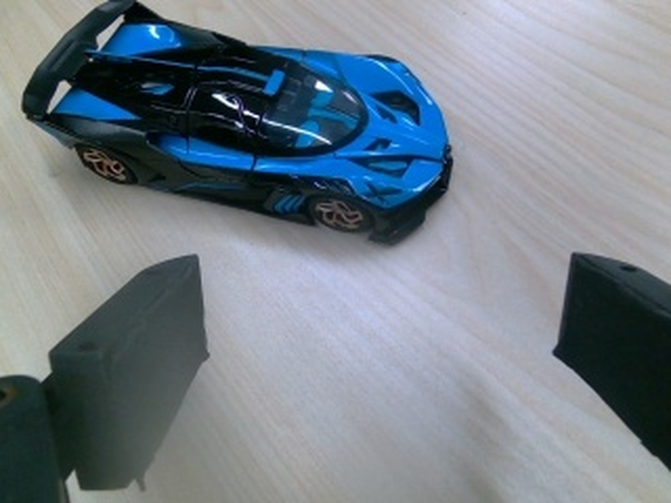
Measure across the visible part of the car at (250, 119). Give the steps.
Real size ≈ 14.8 cm
Edge pixels: (35, 72), (452, 164)
Size in pixels = √((452 − 35)² + (164 − 72)²) = 427 px
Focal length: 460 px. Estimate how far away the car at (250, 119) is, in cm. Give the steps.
Distance from the camera = focal length × real size / size in pixels = 460 × 14.8 / 427 = 15.9 cm
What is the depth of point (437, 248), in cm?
15.8
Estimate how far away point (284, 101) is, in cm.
14.9
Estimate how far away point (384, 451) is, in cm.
12.7
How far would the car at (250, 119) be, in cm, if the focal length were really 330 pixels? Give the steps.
Distance from the camera = focal length × real size / size in pixels = 330 × 14.8 / 427 = 11.4 cm
